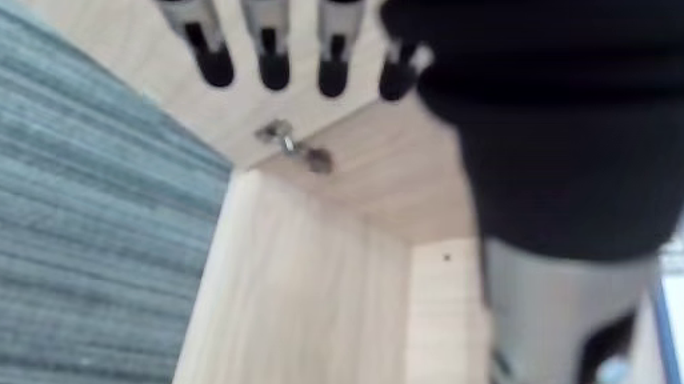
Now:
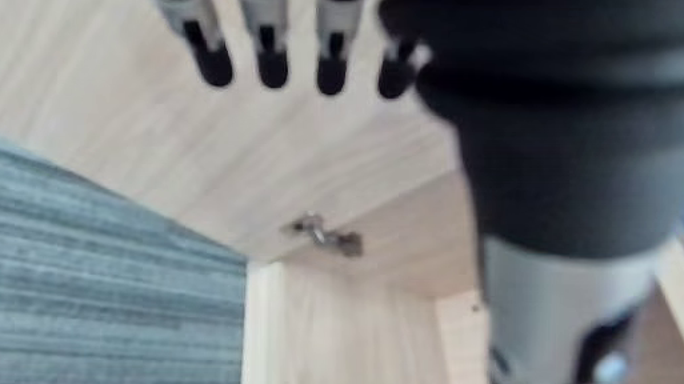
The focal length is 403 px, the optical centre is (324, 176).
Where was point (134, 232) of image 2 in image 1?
[127, 117]
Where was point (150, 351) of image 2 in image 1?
[124, 221]
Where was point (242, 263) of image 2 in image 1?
[226, 169]
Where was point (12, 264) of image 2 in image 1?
[11, 117]
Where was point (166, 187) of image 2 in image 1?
[151, 71]
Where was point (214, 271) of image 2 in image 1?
[198, 169]
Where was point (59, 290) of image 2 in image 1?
[50, 148]
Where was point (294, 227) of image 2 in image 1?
[266, 132]
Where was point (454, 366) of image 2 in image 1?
[415, 307]
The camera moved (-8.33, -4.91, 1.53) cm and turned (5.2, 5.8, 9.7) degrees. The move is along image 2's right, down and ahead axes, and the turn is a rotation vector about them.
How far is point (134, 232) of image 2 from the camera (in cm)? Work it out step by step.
Match in image 1: (127, 117)
Lens distortion: small
Without the rotation = (127, 117) rotated by (-5.2, -5.8, -9.7) degrees = (71, 191)
Parallax in x = 71 - 134 = -63 px
Pixels from centre = 71 - 324 = -253 px
Depth = (focal length * move right - pixels from centre * move ahead) / parallax = (403 * (-8.33) - (-253) * 1.53) / (-63) = (-3356.99 - (-387.09)) / (-63) = -2969.9 / (-63) = 47.1 cm
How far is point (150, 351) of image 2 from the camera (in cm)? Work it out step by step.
Match in image 1: (124, 221)
Lens distortion: small
Without the rotation = (124, 221) rotated by (-5.2, -5.8, -9.7) degrees = (81, 302)
Parallax in x = 81 - 150 = -69 px
Pixels from centre = 81 - 324 = -243 px
Depth = (focal length * move right - pixels from centre * move ahead) / parallax = (403 * (-8.33) - (-243) * 1.53) / (-69) = (-3356.99 - (-371.79)) / (-69) = -2985.2 / (-69) = 43.3 cm
